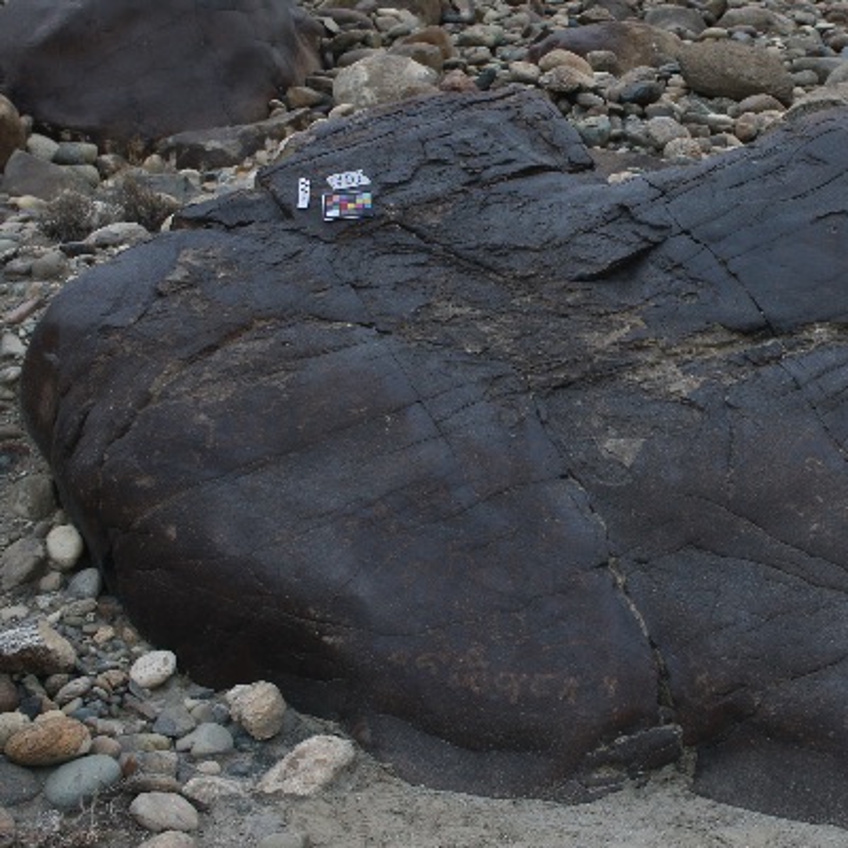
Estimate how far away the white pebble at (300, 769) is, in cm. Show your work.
Edges: (257, 788), (355, 747)
Actual size: about 28.3 cm
Size in the image = sqrt((355 - 257)^2 + (788 - 747)^2) = 106 px
Focal length: about 1570 px
Distance = focal length * actual size / size in the image = 1570 * 28.3 / 106 = 419.2 cm
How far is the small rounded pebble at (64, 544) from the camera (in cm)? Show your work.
Edges: (64, 524), (64, 570)
Actual size: about 14.8 cm
Size in the image = 570 - 524 = 46 px
Distance = focal length * actual size / size in the image = 1570 * 14.8 / 46 = 505.1 cm
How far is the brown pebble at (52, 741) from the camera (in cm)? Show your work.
Edges: (3, 750), (92, 736)
Actual size: about 23.3 cm
Size in the image = sqrt((92 - 3)^2 + (750 - 736)^2) = 90 px
Distance = focal length * actual size / size in the image = 1570 * 23.3 / 90 = 406.5 cm
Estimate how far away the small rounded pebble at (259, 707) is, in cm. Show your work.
Edges: (227, 708), (287, 708)
Actual size: about 16.5 cm
Size in the image = 287 - 227 = 60 px
Distance = focal length * actual size / size in the image = 1570 * 16.5 / 60 = 431.8 cm
